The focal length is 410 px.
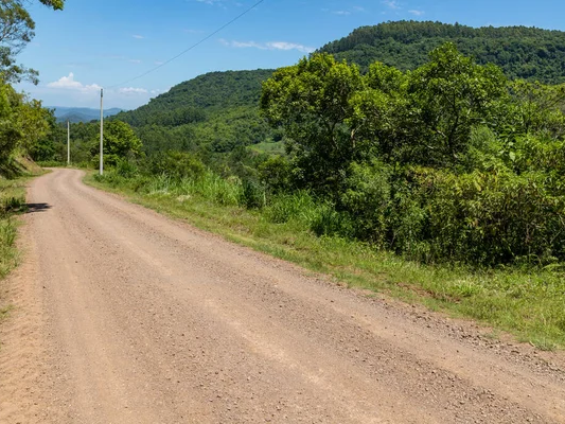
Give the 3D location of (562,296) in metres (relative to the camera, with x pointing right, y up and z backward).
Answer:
(4.23, -1.27, -6.21)

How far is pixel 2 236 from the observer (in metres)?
8.82

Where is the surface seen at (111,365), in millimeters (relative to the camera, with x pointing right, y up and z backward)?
(-1638, -1469, -3883)

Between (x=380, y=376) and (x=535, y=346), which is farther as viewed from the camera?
(x=535, y=346)

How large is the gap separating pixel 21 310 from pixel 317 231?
7074mm

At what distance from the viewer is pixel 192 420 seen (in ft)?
10.1

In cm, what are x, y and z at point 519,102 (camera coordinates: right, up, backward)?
(641, 297, -1110)

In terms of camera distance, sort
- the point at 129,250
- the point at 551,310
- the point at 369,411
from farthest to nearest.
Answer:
the point at 129,250 > the point at 551,310 > the point at 369,411

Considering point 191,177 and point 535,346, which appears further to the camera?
point 191,177

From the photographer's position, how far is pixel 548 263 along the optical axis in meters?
7.91

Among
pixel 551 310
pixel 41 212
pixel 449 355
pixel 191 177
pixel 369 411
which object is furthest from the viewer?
pixel 191 177

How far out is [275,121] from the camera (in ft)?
49.3

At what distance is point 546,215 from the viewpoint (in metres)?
7.92

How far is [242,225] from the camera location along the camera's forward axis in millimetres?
11547

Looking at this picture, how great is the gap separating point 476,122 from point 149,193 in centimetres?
1365

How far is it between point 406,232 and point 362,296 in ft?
13.0

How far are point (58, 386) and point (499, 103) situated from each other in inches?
441

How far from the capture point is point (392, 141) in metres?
12.6

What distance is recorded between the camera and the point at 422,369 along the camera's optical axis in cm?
389

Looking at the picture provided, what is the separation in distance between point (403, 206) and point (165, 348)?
704 centimetres

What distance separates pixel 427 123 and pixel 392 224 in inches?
140

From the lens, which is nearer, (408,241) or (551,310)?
(551,310)

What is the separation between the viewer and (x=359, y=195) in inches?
404
